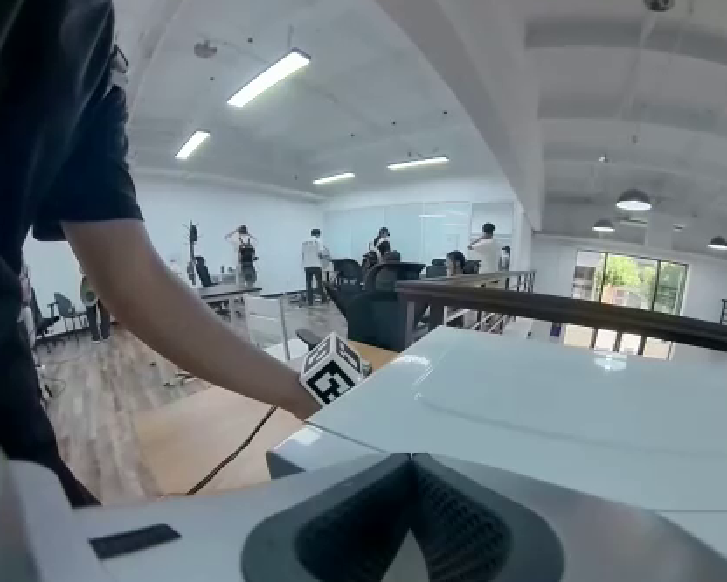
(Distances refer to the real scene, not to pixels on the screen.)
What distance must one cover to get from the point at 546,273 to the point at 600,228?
1701 millimetres

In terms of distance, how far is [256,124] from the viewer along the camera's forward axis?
15.900ft

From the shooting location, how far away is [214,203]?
5.741 meters

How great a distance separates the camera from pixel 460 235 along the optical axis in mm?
5430

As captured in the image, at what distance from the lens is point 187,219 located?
539.7cm

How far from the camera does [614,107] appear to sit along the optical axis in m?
2.417

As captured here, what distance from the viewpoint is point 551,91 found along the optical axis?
2731mm

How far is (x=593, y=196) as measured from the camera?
15.049 feet

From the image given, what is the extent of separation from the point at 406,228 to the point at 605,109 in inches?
174.39

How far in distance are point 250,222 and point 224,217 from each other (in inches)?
24.61

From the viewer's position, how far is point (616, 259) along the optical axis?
4.446 meters

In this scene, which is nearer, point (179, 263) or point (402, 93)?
point (402, 93)

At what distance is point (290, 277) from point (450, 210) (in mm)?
4247

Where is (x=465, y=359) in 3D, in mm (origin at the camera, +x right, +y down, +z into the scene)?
(103, 69, 249)

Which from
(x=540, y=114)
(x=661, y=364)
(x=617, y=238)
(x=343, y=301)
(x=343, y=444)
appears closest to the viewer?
(x=343, y=444)

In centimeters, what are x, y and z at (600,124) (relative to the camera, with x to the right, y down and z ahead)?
(365.4, -291.7, 294.3)

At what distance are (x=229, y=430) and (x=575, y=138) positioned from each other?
19.789ft

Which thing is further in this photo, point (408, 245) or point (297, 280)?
point (297, 280)

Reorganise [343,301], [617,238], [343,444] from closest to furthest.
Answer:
[343,444] < [343,301] < [617,238]

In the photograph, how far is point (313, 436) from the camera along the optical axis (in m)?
0.138

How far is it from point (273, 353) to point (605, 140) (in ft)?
19.641

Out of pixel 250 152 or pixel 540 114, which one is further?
pixel 250 152

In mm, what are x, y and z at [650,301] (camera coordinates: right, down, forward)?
(6673, 26, 4009)
